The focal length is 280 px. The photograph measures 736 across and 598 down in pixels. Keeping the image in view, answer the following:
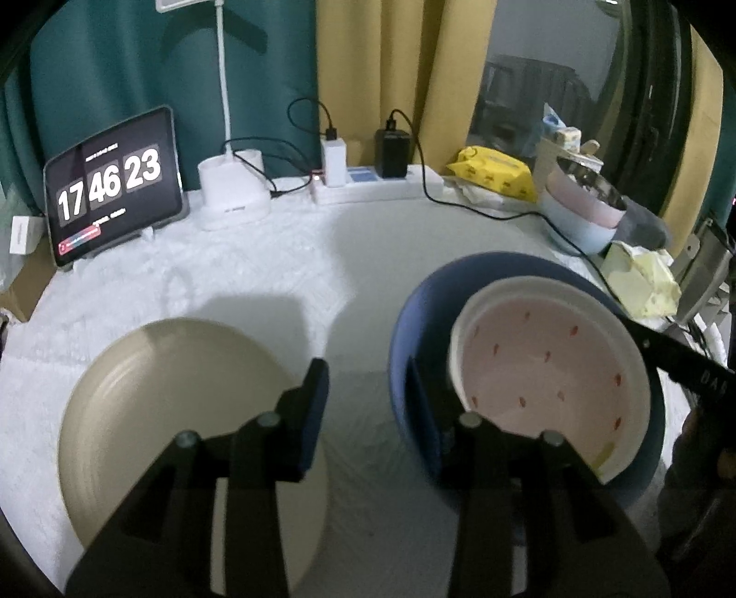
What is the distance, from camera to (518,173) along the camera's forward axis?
349 millimetres

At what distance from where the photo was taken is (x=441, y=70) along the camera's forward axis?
0.933 ft

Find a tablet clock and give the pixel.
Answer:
(115, 183)

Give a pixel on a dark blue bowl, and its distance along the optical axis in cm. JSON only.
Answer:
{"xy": [414, 322], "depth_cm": 13.1}

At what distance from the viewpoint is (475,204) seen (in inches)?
14.69

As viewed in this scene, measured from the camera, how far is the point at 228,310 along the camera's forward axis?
0.226m

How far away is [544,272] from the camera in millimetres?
156

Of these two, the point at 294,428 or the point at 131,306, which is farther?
the point at 131,306

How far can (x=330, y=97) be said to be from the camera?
1.075 ft

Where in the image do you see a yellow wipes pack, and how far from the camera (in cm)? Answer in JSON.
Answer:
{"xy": [495, 172], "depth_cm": 35.4}

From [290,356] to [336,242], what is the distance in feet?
0.479

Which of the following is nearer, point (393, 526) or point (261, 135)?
point (393, 526)

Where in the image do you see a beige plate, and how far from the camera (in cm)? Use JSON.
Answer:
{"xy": [183, 414], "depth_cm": 15.3}

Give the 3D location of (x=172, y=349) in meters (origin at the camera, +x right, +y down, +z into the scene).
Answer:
(-0.137, 0.037, 0.163)

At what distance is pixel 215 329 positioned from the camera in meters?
0.165

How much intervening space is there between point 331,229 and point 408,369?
0.239 m

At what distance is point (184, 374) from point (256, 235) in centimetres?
18.9

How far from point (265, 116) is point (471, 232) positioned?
341mm

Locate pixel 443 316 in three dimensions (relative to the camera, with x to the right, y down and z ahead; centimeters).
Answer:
(4.2, 1.0, 14.9)

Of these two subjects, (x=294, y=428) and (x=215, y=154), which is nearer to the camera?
(x=294, y=428)

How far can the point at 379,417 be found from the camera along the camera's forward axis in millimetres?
171
